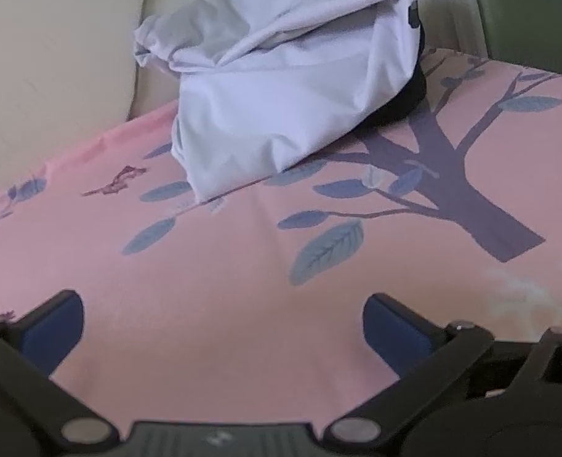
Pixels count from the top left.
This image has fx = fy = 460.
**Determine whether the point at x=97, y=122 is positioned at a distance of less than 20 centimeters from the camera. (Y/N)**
N.

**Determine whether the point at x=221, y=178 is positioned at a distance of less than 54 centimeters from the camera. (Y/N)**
Y.

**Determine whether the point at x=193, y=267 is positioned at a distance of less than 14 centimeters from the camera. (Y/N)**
N.

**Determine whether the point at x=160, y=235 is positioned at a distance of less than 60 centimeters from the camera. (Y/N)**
Y.

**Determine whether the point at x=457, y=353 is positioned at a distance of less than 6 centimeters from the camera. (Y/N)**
N.

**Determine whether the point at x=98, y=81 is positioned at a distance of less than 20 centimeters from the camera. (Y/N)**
N.

